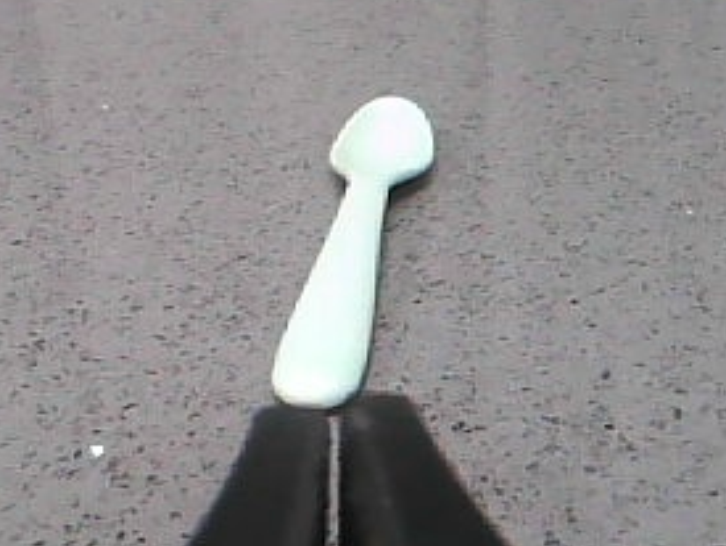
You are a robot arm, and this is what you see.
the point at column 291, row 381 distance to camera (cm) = 31.0
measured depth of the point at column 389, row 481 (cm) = 10.2
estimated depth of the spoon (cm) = 35.4
